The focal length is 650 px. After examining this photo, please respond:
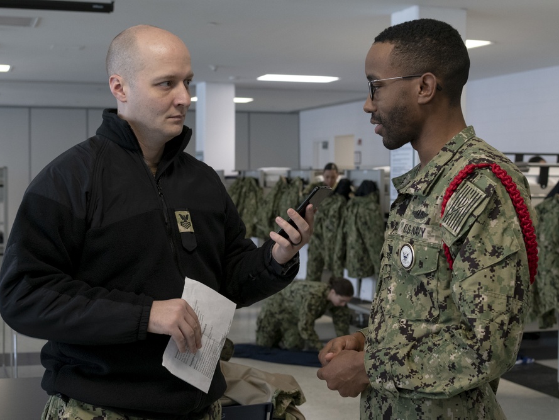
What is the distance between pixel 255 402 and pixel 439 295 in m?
1.54

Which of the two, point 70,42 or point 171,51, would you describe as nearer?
point 171,51

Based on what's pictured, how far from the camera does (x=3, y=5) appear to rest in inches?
197

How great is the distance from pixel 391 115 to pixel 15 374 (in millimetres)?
3979

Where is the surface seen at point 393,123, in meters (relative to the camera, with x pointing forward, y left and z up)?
(1.45, -0.26, 0.19)

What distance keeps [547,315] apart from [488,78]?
23.8 ft

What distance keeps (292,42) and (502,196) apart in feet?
24.0

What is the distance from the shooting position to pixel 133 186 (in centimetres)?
147

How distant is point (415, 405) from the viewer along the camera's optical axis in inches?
54.2

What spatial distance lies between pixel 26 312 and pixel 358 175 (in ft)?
19.6

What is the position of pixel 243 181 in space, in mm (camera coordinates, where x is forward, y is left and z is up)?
(9110, 505, 407)

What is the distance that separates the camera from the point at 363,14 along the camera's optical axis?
268 inches

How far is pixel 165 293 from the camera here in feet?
4.76

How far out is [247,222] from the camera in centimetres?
868

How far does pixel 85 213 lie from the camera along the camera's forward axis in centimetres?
139

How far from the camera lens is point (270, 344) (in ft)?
19.8

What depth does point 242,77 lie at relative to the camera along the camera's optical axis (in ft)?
37.5

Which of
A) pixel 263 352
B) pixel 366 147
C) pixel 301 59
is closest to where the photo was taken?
pixel 263 352

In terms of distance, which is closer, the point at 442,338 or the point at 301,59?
the point at 442,338

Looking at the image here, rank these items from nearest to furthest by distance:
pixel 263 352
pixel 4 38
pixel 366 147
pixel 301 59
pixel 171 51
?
pixel 171 51 → pixel 263 352 → pixel 4 38 → pixel 301 59 → pixel 366 147

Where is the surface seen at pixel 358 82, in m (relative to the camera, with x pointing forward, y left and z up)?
(12.14, -1.48, 2.39)

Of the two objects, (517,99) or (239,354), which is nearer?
(239,354)

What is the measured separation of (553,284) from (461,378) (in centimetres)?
391
